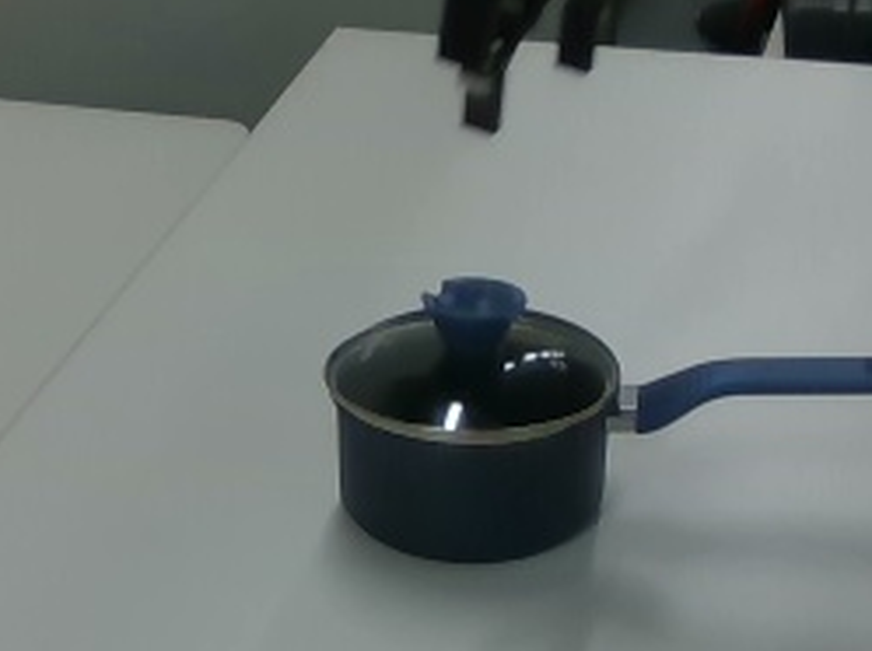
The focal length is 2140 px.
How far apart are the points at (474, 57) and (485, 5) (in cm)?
2.8
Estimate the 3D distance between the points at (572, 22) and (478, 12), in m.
0.12
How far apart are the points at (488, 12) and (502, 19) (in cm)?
3.1
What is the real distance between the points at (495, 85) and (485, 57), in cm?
3.1
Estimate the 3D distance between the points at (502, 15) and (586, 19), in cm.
9.1
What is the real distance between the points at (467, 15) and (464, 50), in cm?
2.0
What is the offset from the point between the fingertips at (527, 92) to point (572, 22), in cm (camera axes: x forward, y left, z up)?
0.9, -2.7, 4.1
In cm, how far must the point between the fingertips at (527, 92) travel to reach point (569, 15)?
5.2
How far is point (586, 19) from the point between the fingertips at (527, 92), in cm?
5.3
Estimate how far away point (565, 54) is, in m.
1.20
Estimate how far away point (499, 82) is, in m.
1.12
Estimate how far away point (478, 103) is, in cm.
112.8
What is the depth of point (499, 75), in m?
1.12
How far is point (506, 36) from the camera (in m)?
1.10
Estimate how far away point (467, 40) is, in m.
1.11
